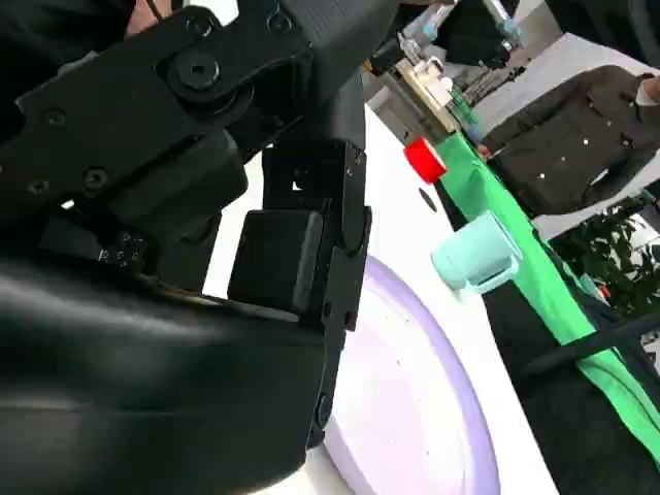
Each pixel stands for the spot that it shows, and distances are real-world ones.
Straight-line distance, point (632, 144) to point (573, 174): 0.19 metres.
Point (573, 174) lies at roughly 1.32 metres from the camera.
The distance of point (596, 113) from point (600, 103) is about 0.03 metres.
The depth of point (586, 151) is 1.31 metres.
